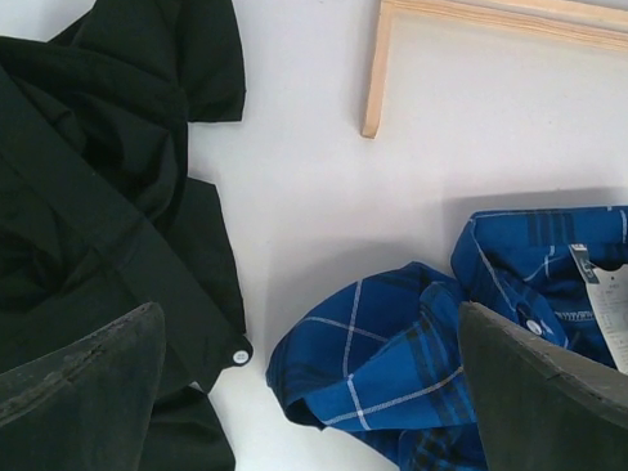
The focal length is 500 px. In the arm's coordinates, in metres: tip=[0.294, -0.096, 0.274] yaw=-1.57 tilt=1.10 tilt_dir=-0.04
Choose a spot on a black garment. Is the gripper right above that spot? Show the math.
Black garment: pixel (61, 218)
Spot straight below the gripper: (291, 346)
Error right in the image ≈ -0.151 m
Error up in the image ≈ 0.082 m
Image right, in the arm's axes = (cos(yaw), sin(yaw)) = (cos(-1.57), sin(-1.57)) = (0.001, -1.000)
Image up, in the arm's axes = (-sin(yaw), cos(yaw)) = (1.000, 0.001)
Move = error right × image right + error up × image up = -0.151 × (0.001, -1.000) + 0.082 × (1.000, 0.001) = (0.082, 0.151) m
Target = tip + move = (0.294, -0.096) + (0.082, 0.151) = (0.376, 0.055) m
Distance to move = √(0.082² + 0.151²) = 0.172 m
Lined up (within 0.02 m)? 0.172 ≥ 0.02, so no
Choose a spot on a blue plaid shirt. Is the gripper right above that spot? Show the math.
Blue plaid shirt: pixel (369, 368)
Spot straight below the gripper: (291, 346)
Error right in the image ≈ 0.049 m
Error up in the image ≈ -0.015 m
Image right, in the arm's axes = (cos(yaw), sin(yaw)) = (cos(-1.57), sin(-1.57)) = (0.001, -1.000)
Image up, in the arm's axes = (-sin(yaw), cos(yaw)) = (1.000, 0.001)
Move = error right × image right + error up × image up = 0.049 × (0.001, -1.000) + (-0.015) × (1.000, 0.001) = (-0.015, -0.049) m
Target = tip + move = (0.294, -0.096) + (-0.015, -0.049) = (0.279, -0.145) m
Distance to move = √((-0.015)² + (-0.049)²) = 0.051 m
Lined up (within 0.02 m)? 0.051 ≥ 0.02, so no
